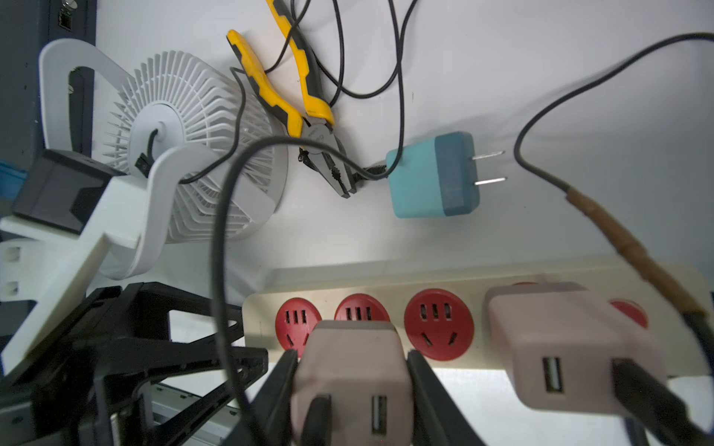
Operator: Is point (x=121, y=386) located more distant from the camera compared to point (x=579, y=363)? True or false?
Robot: true
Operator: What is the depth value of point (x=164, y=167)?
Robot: 11.9 cm
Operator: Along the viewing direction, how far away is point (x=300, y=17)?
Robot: 20.2 cm
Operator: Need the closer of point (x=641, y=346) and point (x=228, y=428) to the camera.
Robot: point (x=641, y=346)
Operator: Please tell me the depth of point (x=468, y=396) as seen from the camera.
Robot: 16.0 cm
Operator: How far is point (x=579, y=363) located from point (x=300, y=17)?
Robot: 25.7 cm
